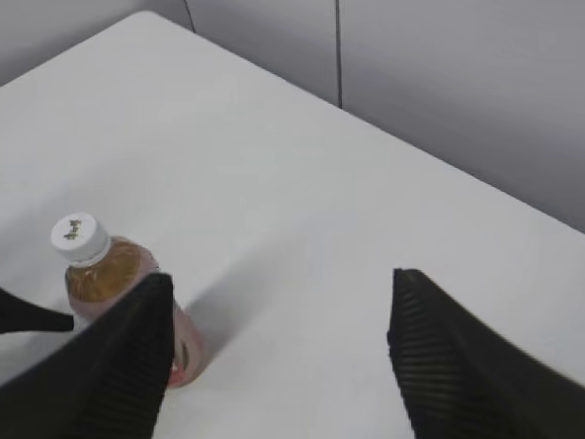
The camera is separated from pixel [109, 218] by 59.0 cm.
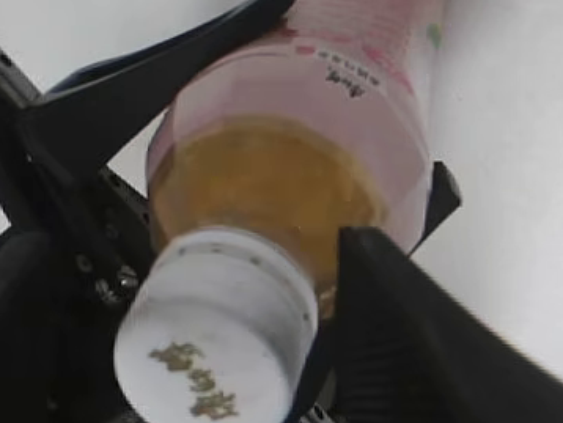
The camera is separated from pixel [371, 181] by 15.8 cm.
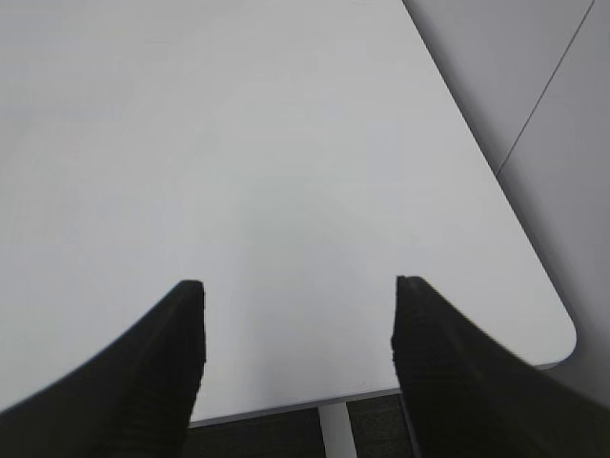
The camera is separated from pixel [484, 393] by 7.1 cm.
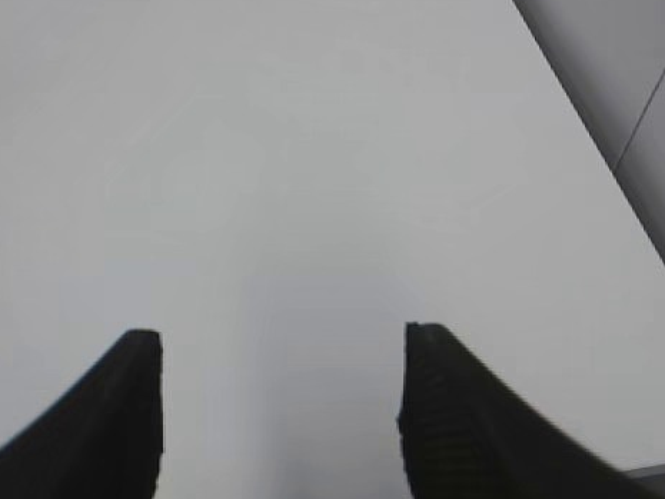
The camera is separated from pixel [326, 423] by 36.8 cm.
